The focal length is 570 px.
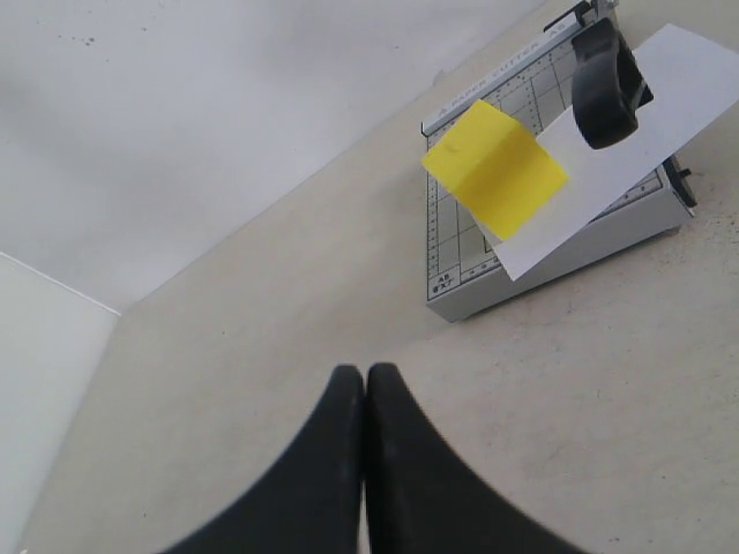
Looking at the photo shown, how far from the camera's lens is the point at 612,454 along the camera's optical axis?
0.997ft

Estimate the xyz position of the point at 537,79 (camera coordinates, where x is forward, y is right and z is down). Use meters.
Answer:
(0.473, 0.141, -0.144)

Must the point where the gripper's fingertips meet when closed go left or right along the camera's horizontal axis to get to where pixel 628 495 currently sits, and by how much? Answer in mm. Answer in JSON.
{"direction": "right", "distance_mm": 131}

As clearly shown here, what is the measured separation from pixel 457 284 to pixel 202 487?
0.363 m

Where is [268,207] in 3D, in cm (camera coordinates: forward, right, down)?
(88.0, -15.3, -7.1)

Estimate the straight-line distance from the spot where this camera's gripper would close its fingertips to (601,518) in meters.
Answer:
0.232

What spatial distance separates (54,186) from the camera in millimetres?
865

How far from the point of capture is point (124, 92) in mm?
734

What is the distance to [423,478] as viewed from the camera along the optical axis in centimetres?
7.6

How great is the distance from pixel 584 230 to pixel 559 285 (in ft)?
0.174

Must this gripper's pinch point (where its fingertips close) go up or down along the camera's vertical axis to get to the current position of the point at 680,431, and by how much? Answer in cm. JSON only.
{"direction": "down", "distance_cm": 5.7}

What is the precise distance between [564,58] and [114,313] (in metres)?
0.949

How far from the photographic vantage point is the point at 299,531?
0.063 m

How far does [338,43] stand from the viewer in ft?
2.178

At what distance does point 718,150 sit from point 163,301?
0.894m

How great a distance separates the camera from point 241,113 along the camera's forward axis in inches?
29.39

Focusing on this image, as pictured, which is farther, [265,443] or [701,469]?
[265,443]

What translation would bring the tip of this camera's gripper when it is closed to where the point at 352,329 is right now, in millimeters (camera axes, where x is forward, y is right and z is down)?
(423, -13, 41)

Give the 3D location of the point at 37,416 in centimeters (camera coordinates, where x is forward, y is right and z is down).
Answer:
(93.1, -53.5, 26.5)

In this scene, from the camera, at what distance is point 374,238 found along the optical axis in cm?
60.5

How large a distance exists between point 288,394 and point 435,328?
0.188 metres

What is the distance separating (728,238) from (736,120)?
8.8 cm

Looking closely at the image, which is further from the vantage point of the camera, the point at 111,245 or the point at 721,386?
the point at 111,245

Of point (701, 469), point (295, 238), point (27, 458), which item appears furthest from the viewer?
point (27, 458)

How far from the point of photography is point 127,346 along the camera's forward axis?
102.3 centimetres

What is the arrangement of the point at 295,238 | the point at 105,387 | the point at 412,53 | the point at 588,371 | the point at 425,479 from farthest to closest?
the point at 105,387 > the point at 295,238 > the point at 412,53 > the point at 588,371 > the point at 425,479

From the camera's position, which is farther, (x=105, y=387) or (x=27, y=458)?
(x=105, y=387)
